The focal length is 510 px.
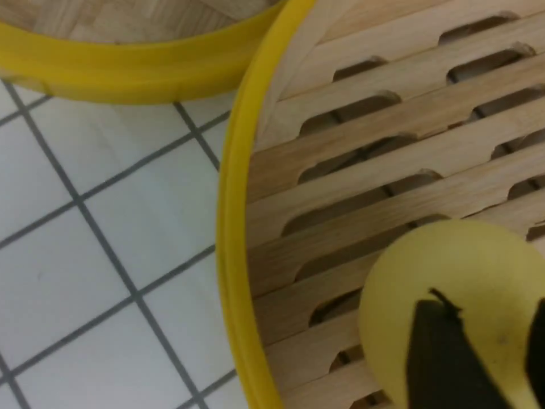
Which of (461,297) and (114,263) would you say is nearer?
(461,297)

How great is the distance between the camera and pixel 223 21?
0.19 meters

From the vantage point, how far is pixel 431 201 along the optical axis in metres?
0.16

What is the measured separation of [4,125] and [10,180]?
0.85 inches

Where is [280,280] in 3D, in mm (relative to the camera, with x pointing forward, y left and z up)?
(147, -2, -22)

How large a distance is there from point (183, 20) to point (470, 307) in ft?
0.44

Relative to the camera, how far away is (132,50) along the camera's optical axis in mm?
184

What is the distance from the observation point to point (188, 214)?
18.9cm

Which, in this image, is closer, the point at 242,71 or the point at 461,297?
the point at 461,297

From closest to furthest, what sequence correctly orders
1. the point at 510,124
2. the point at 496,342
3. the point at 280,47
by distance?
1. the point at 496,342
2. the point at 280,47
3. the point at 510,124

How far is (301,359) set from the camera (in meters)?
0.14

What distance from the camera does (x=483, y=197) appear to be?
159mm

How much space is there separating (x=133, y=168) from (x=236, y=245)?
0.09 metres

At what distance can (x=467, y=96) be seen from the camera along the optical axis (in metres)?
0.17

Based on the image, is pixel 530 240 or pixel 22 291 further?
pixel 22 291

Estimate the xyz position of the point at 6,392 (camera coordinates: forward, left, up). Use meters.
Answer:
(0.173, 0.088, -0.062)

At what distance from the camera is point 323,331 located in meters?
0.14

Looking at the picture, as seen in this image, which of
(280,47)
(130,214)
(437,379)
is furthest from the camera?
(130,214)

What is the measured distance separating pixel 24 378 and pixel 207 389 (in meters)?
0.06

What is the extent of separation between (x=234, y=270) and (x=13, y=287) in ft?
0.34

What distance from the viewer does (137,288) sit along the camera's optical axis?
182 mm

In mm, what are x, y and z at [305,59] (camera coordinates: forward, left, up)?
(166, -11, 47)
